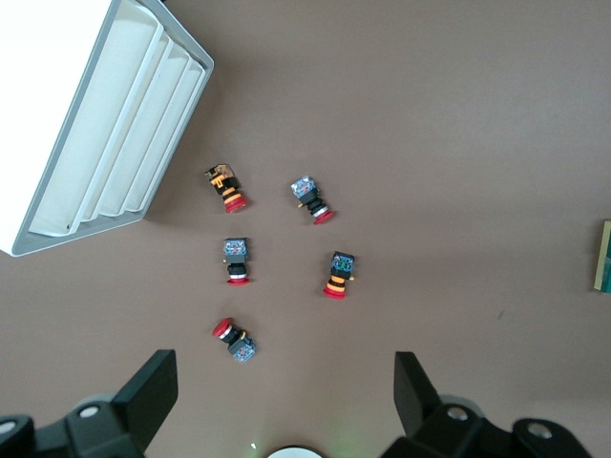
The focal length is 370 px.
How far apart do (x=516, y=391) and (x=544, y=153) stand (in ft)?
1.418

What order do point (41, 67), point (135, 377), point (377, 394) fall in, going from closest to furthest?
point (135, 377)
point (41, 67)
point (377, 394)

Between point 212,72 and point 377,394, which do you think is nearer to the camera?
point 212,72

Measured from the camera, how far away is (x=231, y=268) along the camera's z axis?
609 mm

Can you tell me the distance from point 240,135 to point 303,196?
0.468 feet

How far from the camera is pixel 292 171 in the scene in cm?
60.9

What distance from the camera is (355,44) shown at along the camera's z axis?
57.5 centimetres

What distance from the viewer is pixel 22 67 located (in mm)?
316

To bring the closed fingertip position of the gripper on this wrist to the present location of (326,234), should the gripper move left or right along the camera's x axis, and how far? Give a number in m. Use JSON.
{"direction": "right", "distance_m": 0.040}

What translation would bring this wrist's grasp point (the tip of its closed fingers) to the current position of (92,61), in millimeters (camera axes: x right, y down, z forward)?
(-178, -212, 154)

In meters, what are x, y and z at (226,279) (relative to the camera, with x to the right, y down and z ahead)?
(-0.141, 0.079, 0.641)

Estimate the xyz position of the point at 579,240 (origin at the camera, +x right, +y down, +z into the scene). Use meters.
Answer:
(0.467, 0.013, 0.633)

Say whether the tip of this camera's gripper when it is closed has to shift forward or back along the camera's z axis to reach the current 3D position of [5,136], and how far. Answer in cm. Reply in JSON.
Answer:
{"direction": "forward", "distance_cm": 16.2}

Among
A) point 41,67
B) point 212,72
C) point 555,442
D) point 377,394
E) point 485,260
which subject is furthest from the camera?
point 377,394

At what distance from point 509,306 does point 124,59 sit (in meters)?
0.682

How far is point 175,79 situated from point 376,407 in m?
0.644

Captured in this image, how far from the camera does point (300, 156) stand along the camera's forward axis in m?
0.605

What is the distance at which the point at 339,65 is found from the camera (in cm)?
58.0

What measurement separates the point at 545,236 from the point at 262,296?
0.500 metres

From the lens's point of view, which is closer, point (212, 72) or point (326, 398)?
point (212, 72)

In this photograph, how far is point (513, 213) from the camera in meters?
0.623

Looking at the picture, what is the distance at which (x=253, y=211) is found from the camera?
0.620 m

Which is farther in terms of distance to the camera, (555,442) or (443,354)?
(443,354)

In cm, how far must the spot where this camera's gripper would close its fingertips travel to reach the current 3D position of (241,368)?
54.9

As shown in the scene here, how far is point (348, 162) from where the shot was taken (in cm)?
60.7

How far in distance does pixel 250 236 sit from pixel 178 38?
30.9 cm

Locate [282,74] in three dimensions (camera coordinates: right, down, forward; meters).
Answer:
(-0.042, -0.250, 0.583)
